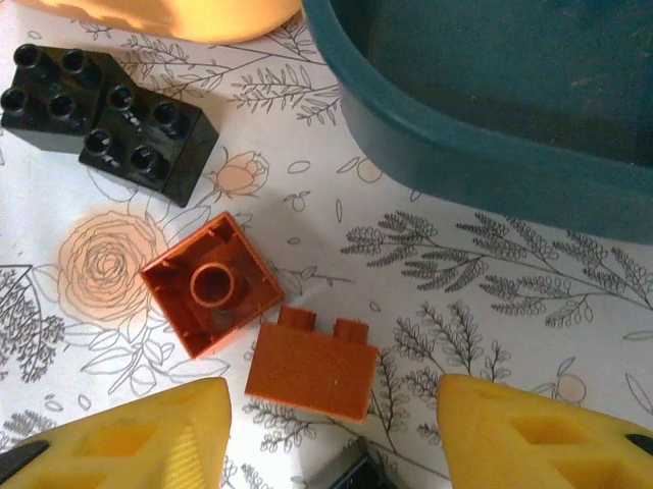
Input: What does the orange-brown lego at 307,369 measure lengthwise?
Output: Approx. 0.031 m
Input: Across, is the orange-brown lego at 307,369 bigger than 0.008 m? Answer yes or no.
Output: Yes
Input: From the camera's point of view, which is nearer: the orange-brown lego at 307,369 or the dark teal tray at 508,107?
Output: The orange-brown lego
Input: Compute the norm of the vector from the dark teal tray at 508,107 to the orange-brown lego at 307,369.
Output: Approx. 0.117 m
